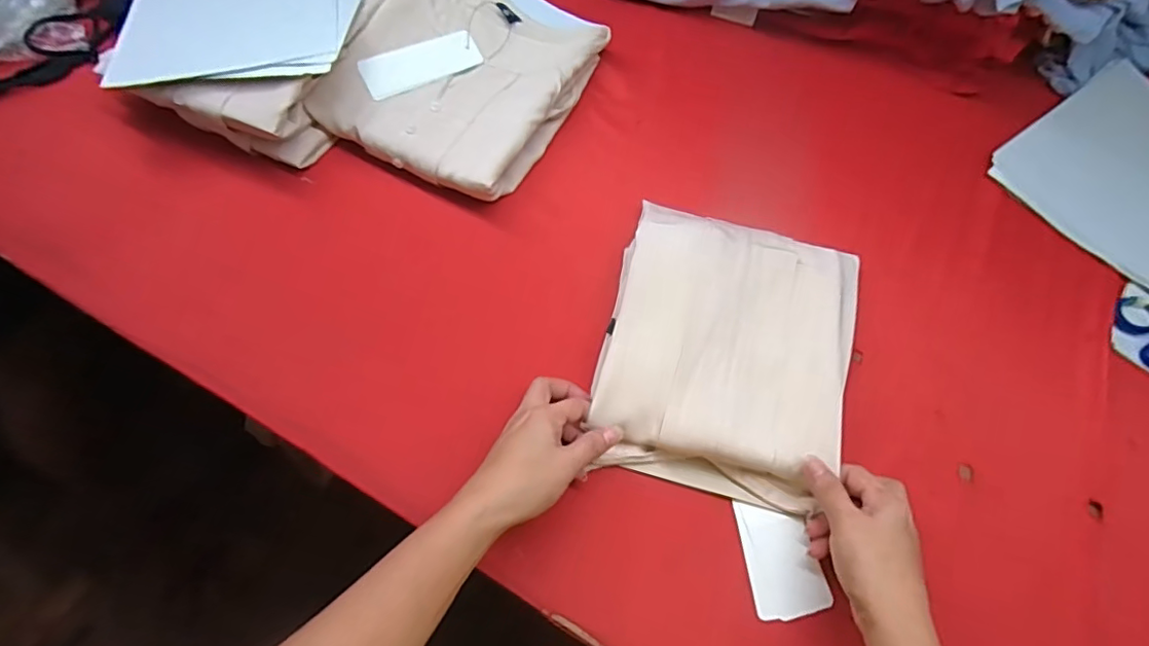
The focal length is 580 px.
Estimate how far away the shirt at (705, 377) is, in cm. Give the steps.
Edges: (765, 230), (701, 490)
Physical size ≈ 22.5 cm
Size in the image = √((765 − 701)² + (490 − 230)²) = 268 px
Depth = focal length × physical size / size in the image = 580 × 22.5 / 268 = 48.7 cm
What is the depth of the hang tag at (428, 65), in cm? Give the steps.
Edges: (364, 83), (476, 44)
Physical size ≈ 12.1 cm
Size in the image = √((476 − 364)² + (83 − 44)²) = 119 px
Depth = focal length × physical size / size in the image = 580 × 12.1 / 119 = 59.0 cm
